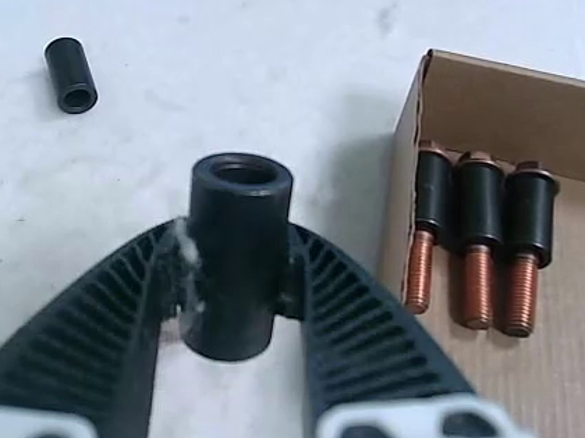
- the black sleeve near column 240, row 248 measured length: 43mm
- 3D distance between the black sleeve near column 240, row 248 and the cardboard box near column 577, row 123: 190mm
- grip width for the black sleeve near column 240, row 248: 22mm
